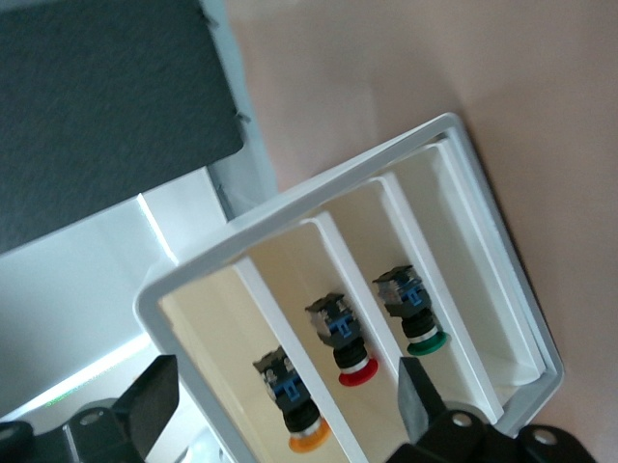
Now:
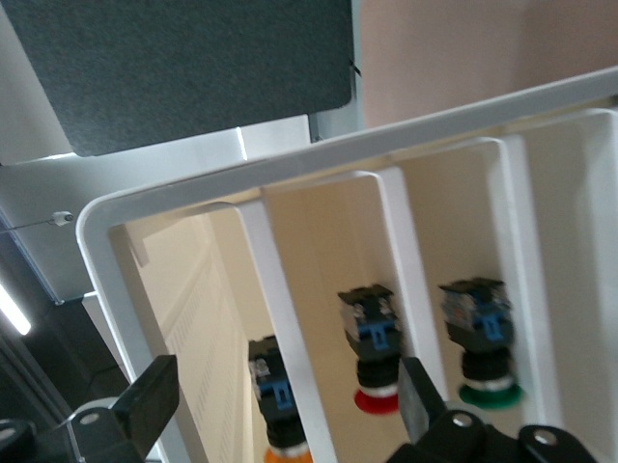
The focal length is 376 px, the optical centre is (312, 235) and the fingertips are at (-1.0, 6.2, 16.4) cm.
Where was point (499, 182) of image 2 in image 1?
[388, 203]
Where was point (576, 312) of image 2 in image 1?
[463, 271]
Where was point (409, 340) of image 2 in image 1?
[365, 321]
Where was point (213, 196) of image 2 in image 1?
[218, 262]
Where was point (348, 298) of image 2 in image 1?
[314, 308]
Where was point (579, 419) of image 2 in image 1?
[482, 338]
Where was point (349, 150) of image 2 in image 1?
[295, 210]
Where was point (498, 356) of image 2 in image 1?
[424, 315]
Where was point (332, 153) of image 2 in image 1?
[285, 215]
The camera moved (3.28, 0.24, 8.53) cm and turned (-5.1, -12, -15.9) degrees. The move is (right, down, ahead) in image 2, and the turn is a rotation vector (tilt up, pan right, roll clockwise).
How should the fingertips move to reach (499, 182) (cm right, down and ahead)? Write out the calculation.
Match in image 1: (388, 203)
Lens distortion: small
Corrected for the turn = (388, 203) rotated by (5.1, 12, 15.9) degrees = (487, 201)
Shift in y = 201 - 182 = 19 px
Pixels from centre = 201 - 235 = -34 px
Depth = (focal length * move down - pixels from centre * move ahead) / shift = (376 * 0.24 - (-34) * 8.53) / 19 = (90.24 - (-290.02)) / 19 = 380.26 / 19 = 20.0 cm
Right of the camera: about 10.1 cm
Down from the camera: about -2.8 cm
Offset = (right, down, depth) - fingertips = (10.1, -2.8, 20.0) - (-1.0, 6.2, 16.4) = (11.1, -9.0, 3.6) cm
Would closing now pinch that exact spot? no
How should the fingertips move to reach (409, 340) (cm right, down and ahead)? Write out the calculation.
Match in image 1: (365, 321)
Lens distortion: small
Corrected for the turn = (365, 321) rotated by (5.1, 12, 15.9) degrees = (424, 312)
Shift in y = 312 - 340 = -28 px
Pixels from centre = 312 - 235 = 77 px
Depth = (focal length * move down - pixels from centre * move ahead) / shift = (376 * 0.24 - 77 * 8.53) / (-28) = (90.24 - 656.81) / (-28) = -566.57 / (-28) = 20.2 cm
Right of the camera = (x - centre x) * depth / focal length = (409 - 312) * 20.2 / 376 = 5.2 cm
Down from the camera = (y - centre y) * depth / focal length = (340 - 235) * 20.2 / 376 = 5.6 cm
Offset = (right, down, depth) - fingertips = (5.2, 5.6, 20.2) - (-1.0, 6.2, 16.4) = (6.2, -0.6, 3.8) cm
Would closing now pinch that exact spot? no
